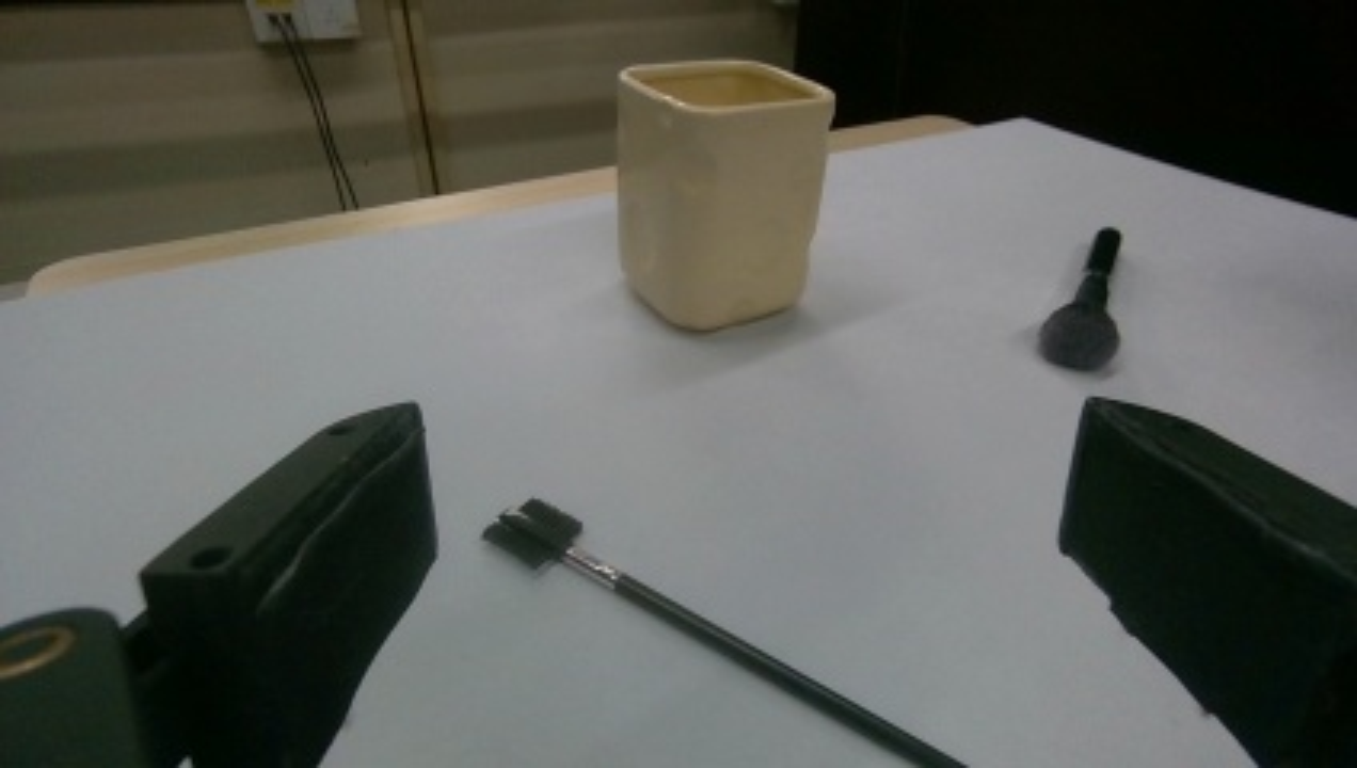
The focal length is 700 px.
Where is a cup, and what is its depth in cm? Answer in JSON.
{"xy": [721, 120], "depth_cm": 27.6}
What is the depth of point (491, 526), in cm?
23.6
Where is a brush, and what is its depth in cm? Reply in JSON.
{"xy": [536, 532], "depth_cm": 23.2}
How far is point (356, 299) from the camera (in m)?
0.36
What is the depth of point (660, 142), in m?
0.29
